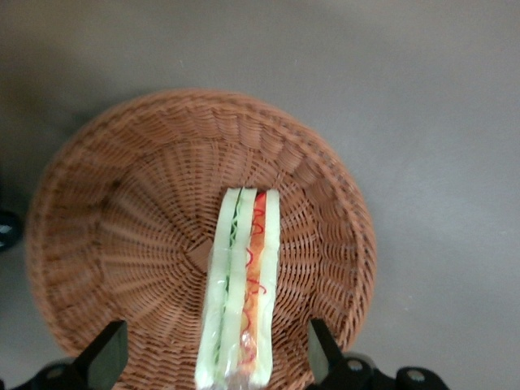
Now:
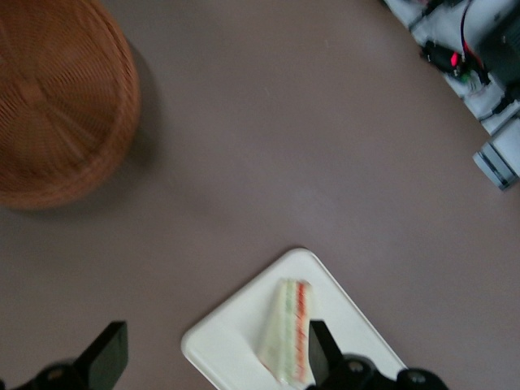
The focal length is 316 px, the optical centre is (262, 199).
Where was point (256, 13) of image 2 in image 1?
[481, 28]
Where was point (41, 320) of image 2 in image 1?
out of view
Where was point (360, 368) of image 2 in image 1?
on the gripper
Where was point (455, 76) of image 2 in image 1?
out of view
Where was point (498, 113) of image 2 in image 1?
out of view
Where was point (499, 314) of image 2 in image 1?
out of view
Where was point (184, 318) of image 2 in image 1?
out of view
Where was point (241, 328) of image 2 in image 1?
out of view
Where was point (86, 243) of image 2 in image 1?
out of view
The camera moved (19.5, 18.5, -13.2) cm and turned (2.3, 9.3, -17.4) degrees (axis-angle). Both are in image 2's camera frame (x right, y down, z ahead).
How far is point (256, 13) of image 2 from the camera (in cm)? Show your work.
In image 1: (481, 28)
Lens distortion: small
Without the rotation = (481, 28) rotated by (-2.3, -9.3, 17.4) degrees = (443, 117)
Shift in x = 443 - 256 = 187 px
Pixels from centre = 443 - 262 = 181 px
Depth = (focal length * move right - pixels from centre * move ahead) / shift = (316 * 19.5 - 181 * (-13.2)) / 187 = (6162 - (-2389.2)) / 187 = 8551.2 / 187 = 45.7 cm
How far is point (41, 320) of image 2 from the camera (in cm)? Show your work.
In image 1: out of view, so can't triangulate
Estimated depth: about 46.7 cm
